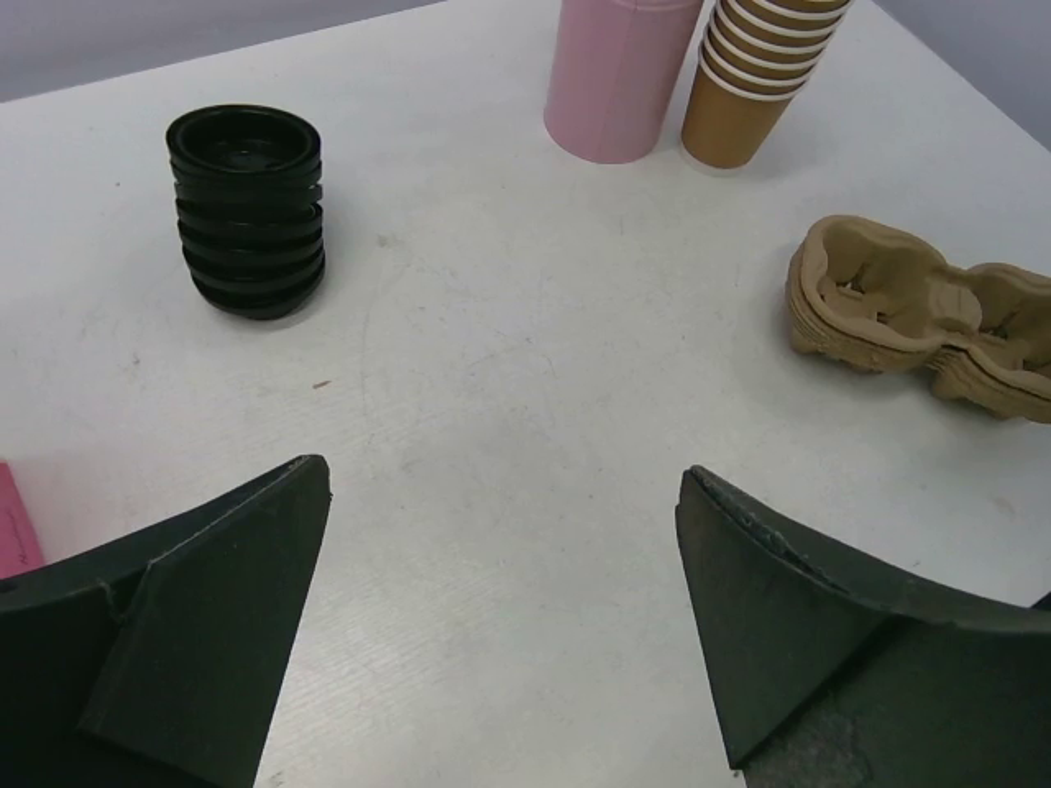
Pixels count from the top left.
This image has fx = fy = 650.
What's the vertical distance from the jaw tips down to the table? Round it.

10 inches

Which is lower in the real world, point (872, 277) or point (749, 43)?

Point (872, 277)

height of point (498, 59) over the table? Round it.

0 inches

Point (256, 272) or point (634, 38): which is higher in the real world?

Point (634, 38)

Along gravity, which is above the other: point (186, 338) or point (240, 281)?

Point (240, 281)

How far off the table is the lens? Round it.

15 inches

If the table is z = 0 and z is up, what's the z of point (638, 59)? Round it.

4 inches

